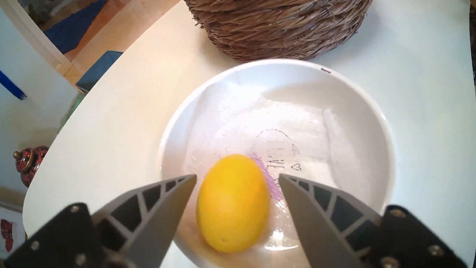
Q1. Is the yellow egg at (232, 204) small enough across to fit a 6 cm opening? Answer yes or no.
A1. yes

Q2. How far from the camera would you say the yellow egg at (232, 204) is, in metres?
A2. 0.104 m

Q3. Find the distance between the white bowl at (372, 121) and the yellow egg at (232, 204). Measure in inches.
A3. 3.6 in

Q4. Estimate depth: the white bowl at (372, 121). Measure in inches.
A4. 4.5 in

